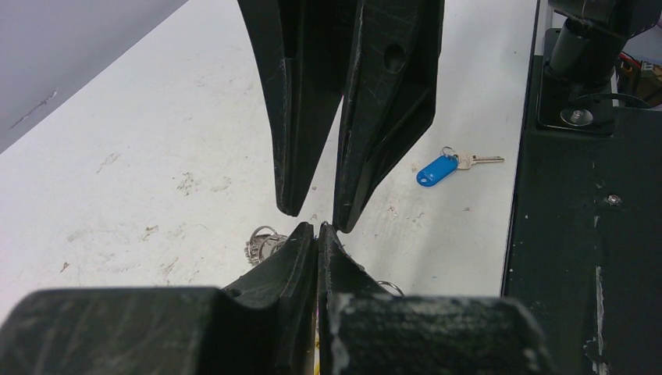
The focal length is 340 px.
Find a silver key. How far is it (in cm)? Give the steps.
Position in the image: (468, 159)
Edge pixels: (458, 160), (503, 160)
Span in pixels = 503 - 458 = 45 px
Actual span ≈ 4.5 cm
Distance = focal length · actual span / span in pixels = 340 · 4.5 / 45 = 34.0 cm
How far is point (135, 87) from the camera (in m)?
0.562
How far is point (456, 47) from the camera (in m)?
0.481
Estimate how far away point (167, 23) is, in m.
0.701
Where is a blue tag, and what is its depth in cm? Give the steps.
Position in the image: (442, 167)
Edge pixels: (418, 183), (455, 158)
Span in pixels = √((455 - 418)² + (183 - 158)²) = 45 px
Actual span ≈ 4.8 cm
Distance = focal length · actual span / span in pixels = 340 · 4.8 / 45 = 36.3 cm
